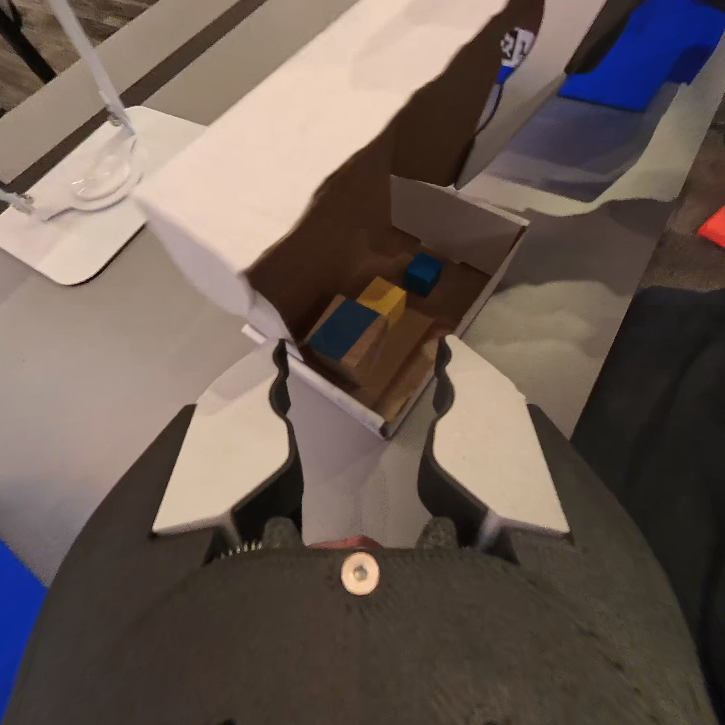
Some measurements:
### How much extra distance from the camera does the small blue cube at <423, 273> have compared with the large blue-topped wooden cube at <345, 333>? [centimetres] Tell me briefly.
About 3.6cm further away.

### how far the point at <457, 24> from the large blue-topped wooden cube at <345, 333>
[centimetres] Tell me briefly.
Looks like 13.1cm.

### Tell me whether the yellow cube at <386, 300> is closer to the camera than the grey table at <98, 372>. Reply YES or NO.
YES

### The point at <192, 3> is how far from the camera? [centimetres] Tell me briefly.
Around 46.3cm.

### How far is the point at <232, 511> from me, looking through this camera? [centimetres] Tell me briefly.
Around 6.2cm.

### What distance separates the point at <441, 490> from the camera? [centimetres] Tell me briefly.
Depth: 6.9cm.

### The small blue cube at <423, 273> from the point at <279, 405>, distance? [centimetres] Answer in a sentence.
That's roughly 16.2cm.

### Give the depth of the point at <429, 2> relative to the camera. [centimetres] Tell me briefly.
9.7cm or so.

